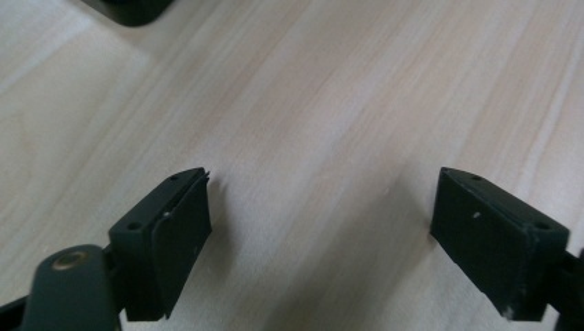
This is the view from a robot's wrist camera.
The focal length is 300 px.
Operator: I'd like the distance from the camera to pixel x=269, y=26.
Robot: roughly 12.3 centimetres
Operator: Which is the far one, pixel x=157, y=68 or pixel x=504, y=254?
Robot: pixel x=157, y=68
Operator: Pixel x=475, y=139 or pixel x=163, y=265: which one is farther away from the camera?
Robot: pixel x=475, y=139
